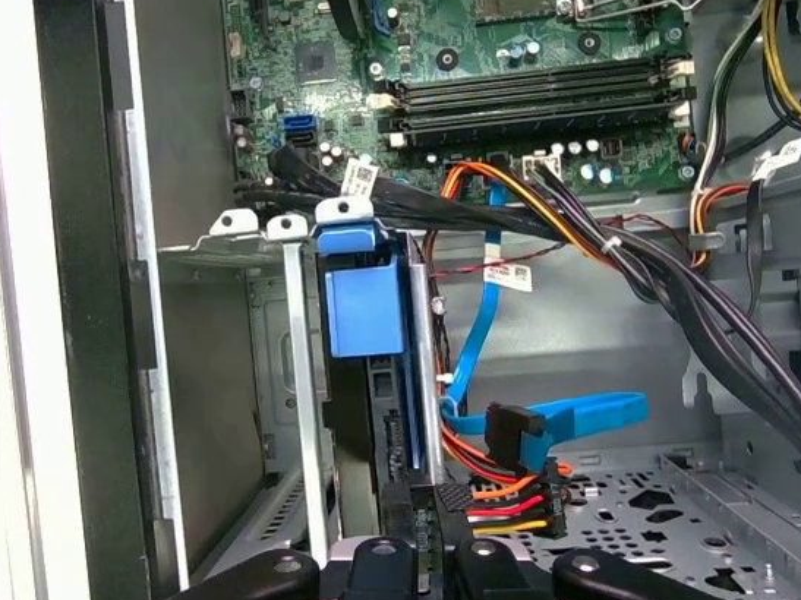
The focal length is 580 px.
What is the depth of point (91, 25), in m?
0.164
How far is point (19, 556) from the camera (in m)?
0.354
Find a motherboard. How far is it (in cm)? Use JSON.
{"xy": [416, 53], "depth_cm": 31.4}
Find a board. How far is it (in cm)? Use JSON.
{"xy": [303, 68], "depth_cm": 31.7}
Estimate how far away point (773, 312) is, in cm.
30.6
